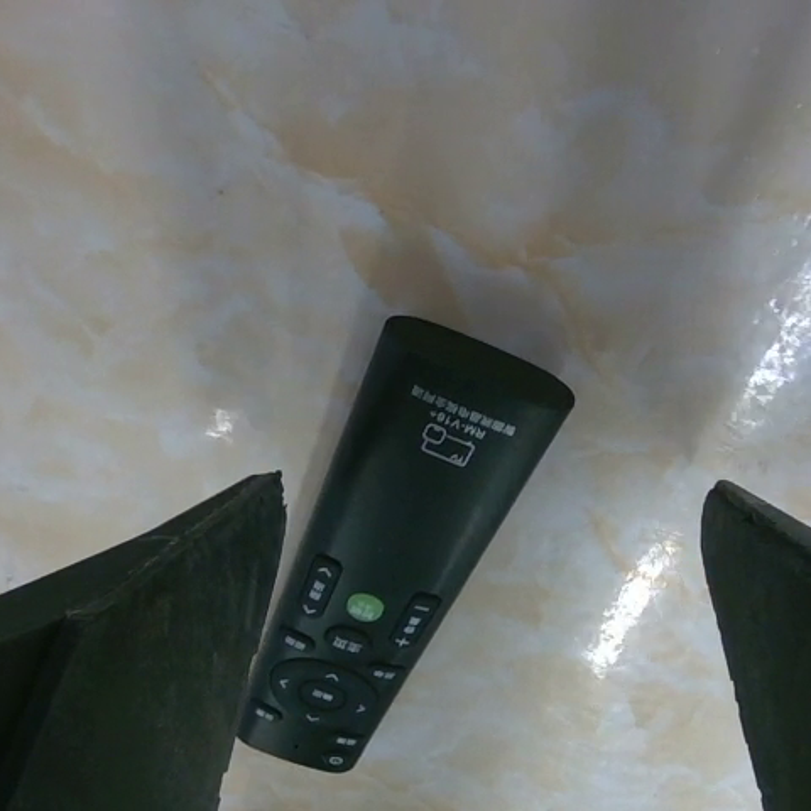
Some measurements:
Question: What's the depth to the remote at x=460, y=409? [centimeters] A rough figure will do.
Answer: 14 centimeters.

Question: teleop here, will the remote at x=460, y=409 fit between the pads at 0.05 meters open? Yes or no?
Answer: Yes.

